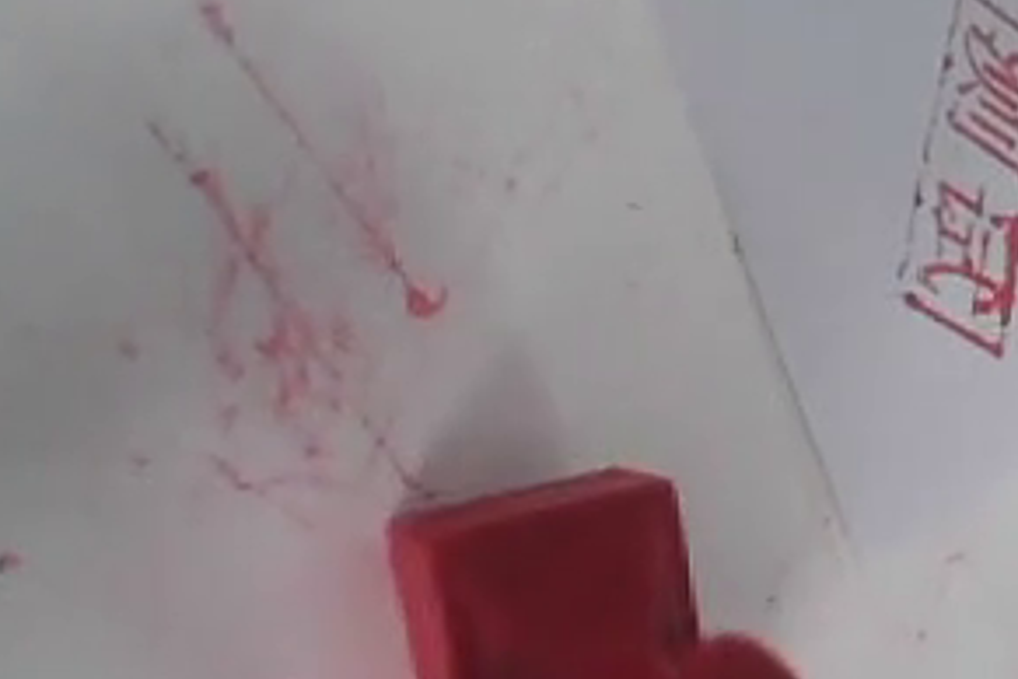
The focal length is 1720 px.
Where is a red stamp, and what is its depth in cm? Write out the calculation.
Pixel: (956, 271)
Endpoints: (949, 328), (1012, 20)
Size in the image = sqrt((1012 - 949)^2 + (328 - 20)^2) = 314 px
True size: about 3.9 cm
Depth = focal length * true size / size in the image = 1720 * 3.9 / 314 = 21.4 cm
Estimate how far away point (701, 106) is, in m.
0.175
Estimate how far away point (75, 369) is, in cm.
13.3
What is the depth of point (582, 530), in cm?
13.5
